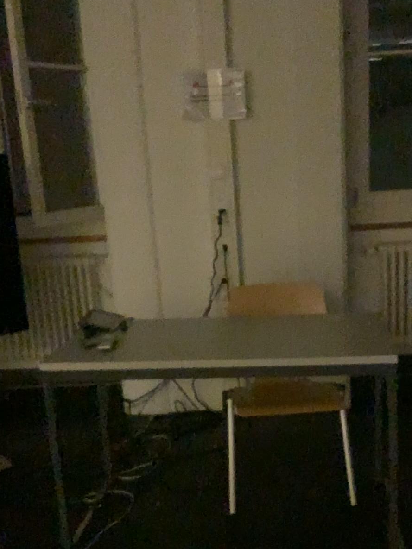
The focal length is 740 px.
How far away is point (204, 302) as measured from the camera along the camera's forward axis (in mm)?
3797

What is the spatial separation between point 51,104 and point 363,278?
2006mm

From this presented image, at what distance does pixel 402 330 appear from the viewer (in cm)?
419

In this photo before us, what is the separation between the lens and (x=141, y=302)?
3.85 metres

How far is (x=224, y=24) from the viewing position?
3603mm

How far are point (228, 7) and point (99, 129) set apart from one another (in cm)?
84

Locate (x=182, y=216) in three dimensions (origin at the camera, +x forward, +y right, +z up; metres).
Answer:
(3.80, -0.11, 0.29)

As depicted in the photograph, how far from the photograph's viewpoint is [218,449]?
11.5ft

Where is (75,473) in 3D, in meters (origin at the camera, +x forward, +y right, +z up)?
(3.31, -0.58, -0.89)

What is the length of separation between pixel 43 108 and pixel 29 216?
2.01ft

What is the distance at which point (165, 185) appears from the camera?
378 cm

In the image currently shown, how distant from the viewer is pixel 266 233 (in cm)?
377

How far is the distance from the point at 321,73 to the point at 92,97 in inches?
43.9

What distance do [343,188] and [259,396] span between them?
1291 millimetres

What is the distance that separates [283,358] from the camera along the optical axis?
8.15 feet

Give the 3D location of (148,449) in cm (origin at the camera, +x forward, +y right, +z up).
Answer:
(355, -28, -84)

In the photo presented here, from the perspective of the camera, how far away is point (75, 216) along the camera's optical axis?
433cm
